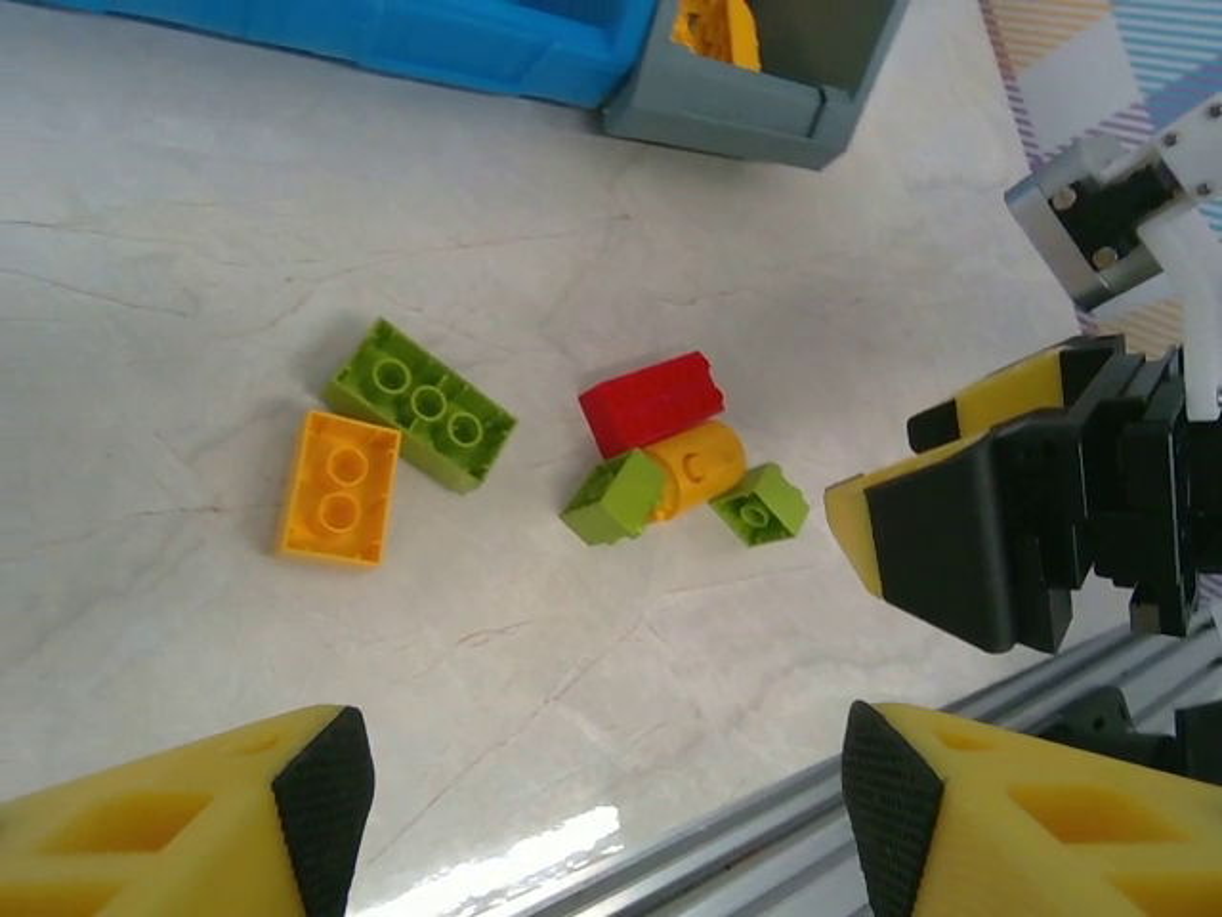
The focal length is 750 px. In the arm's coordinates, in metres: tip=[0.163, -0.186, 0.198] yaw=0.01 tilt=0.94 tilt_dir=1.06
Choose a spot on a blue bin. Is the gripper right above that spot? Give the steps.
Blue bin: pixel (569, 52)
Where the gripper would land: (282, 724)
Error right in the picture ≈ 0.067 m
Error up in the picture ≈ 0.260 m
Picture right, in the arm's axes = (cos(yaw), sin(yaw)) = (cos(0.01), sin(0.01)) = (1.000, 0.010)
Picture up, in the arm's axes = (-sin(yaw), cos(yaw)) = (-0.010, 1.000)
Move = error right × picture right + error up × picture up = 0.067 × (1.000, 0.010) + 0.260 × (-0.010, 1.000) = (0.064, 0.261) m
Goal = tip + move = (0.163, -0.186) + (0.064, 0.261) = (0.227, 0.075) m
Distance to move = √(0.064² + 0.261²) = 0.269 m
Lined up (within 0.02 m)? 0.269 ≥ 0.02, so no
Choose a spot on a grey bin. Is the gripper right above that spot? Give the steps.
Grey bin: pixel (791, 113)
Where the gripper would land: (282, 724)
Error right in the picture ≈ 0.198 m
Error up in the picture ≈ 0.294 m
Picture right, in the arm's axes = (cos(yaw), sin(yaw)) = (cos(0.01), sin(0.01)) = (1.000, 0.010)
Picture up, in the arm's axes = (-sin(yaw), cos(yaw)) = (-0.010, 1.000)
Move = error right × picture right + error up × picture up = 0.198 × (1.000, 0.010) + 0.294 × (-0.010, 1.000) = (0.195, 0.296) m
Goal = tip + move = (0.163, -0.186) + (0.195, 0.296) = (0.358, 0.110) m
Distance to move = √(0.195² + 0.296²) = 0.354 m
Lined up (within 0.02 m)? 0.354 ≥ 0.02, so no
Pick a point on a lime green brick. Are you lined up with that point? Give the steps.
Lime green brick: pixel (617, 497)
Where the gripper would land: (282, 724)
Error right in the picture ≈ 0.107 m
Error up in the picture ≈ 0.084 m
Picture right, in the arm's axes = (cos(yaw), sin(yaw)) = (cos(0.01), sin(0.01)) = (1.000, 0.010)
Picture up, in the arm's axes = (-sin(yaw), cos(yaw)) = (-0.010, 1.000)
Move = error right × picture right + error up × picture up = 0.107 × (1.000, 0.010) + 0.084 × (-0.010, 1.000) = (0.106, 0.085) m
Goal = tip + move = (0.163, -0.186) + (0.106, 0.085) = (0.269, -0.101) m
Distance to move = √(0.106² + 0.085²) = 0.136 m
Lined up (within 0.02 m)? 0.136 ≥ 0.02, so no
